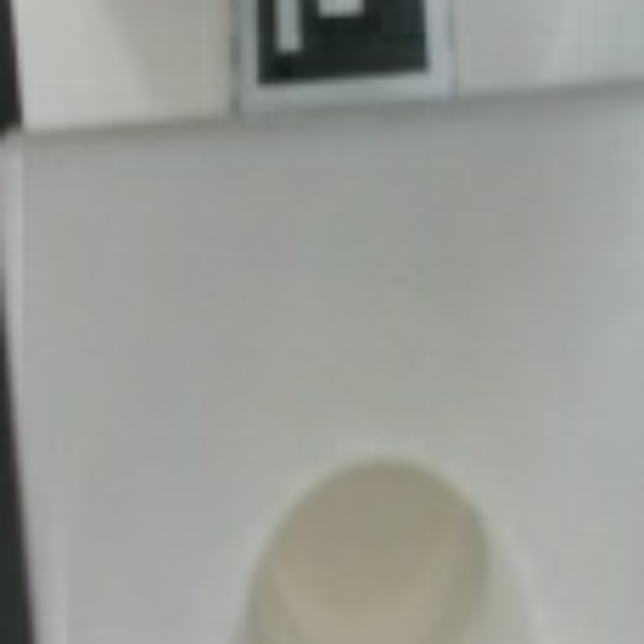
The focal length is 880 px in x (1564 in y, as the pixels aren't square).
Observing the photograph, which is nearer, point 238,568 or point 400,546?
point 238,568

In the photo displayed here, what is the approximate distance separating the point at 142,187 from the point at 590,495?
3.7cm

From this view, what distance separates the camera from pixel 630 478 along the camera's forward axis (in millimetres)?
70

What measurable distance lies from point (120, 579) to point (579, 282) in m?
0.038

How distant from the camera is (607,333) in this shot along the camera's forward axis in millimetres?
68

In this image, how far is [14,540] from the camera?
0.140m

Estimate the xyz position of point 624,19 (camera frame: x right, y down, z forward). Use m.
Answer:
(0.040, -0.023, 0.119)

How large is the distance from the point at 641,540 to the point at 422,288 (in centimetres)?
2.1

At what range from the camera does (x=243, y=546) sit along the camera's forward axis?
7.0cm

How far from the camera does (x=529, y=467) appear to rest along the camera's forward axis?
0.230ft

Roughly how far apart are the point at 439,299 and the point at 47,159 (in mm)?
30

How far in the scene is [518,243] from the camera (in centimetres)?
6.7

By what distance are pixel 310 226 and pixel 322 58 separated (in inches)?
1.62

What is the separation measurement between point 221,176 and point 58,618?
0.024 m

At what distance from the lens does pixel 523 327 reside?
0.223ft

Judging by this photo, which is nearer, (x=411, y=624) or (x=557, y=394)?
(x=557, y=394)

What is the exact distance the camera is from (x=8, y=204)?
0.066 meters

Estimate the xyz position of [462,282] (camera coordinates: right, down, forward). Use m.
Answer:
(0.011, -0.002, 0.067)

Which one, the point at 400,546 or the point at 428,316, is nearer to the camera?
the point at 428,316

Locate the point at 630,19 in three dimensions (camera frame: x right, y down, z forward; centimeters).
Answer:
(4.1, -2.3, 11.9)

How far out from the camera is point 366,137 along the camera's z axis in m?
0.065
